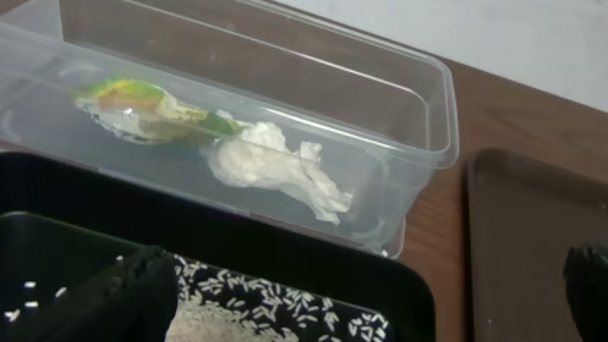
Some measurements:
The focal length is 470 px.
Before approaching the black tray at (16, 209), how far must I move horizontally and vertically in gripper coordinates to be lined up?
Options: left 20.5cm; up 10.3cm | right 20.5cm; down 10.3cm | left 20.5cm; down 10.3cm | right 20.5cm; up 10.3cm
left 20.5cm; down 10.3cm
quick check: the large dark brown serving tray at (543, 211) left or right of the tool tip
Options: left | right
right
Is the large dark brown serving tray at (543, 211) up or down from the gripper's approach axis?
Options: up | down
down
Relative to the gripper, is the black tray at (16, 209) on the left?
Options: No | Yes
Yes
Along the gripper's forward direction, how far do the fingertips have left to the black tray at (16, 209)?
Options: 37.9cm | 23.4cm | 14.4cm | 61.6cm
14.4cm
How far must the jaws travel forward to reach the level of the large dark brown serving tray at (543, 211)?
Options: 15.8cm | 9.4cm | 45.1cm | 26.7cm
26.7cm
